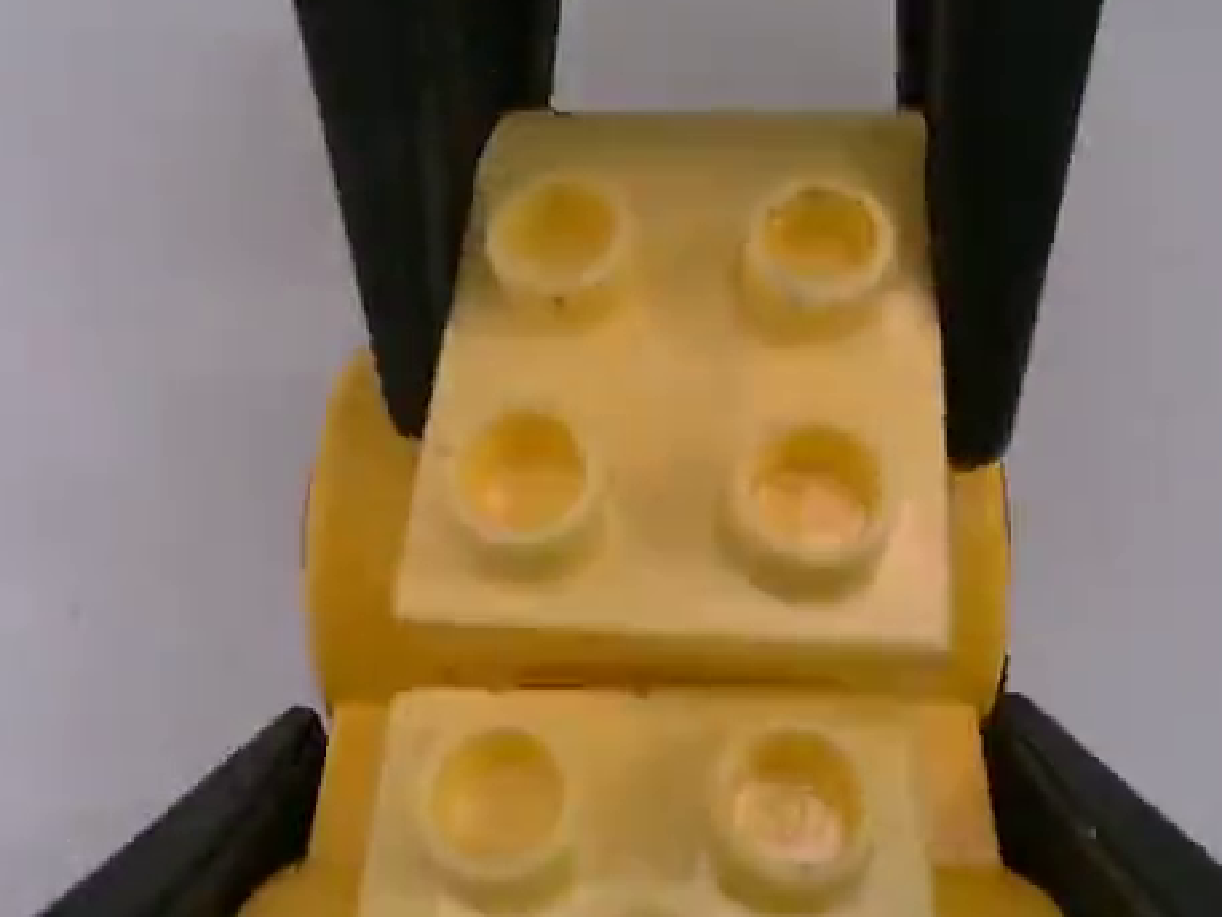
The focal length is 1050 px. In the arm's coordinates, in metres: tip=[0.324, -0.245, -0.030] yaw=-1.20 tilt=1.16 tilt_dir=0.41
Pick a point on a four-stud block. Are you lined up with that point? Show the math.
Four-stud block: pixel (680, 402)
Spot straight below the gripper: (654, 760)
Gap right in the picture ≈ 0.006 m
Gap up in the picture ≈ 0.007 m
Picture right, in the arm's axes = (cos(yaw), sin(yaw)) = (cos(-1.20), sin(-1.20)) = (0.362, -0.932)
Picture up, in the arm's axes = (-sin(yaw), cos(yaw)) = (0.932, 0.362)
Move = gap right × picture right + gap up × picture up = 0.006 × (0.362, -0.932) + 0.007 × (0.932, 0.362) = (0.009, -0.003) m
Target = tip + move = (0.324, -0.245) + (0.009, -0.003) = (0.333, -0.248) m
Distance to move = √(0.009² + (-0.003)²) = 0.009 m
Lined up (within 0.02 m)? 0.009 < 0.02, so yes
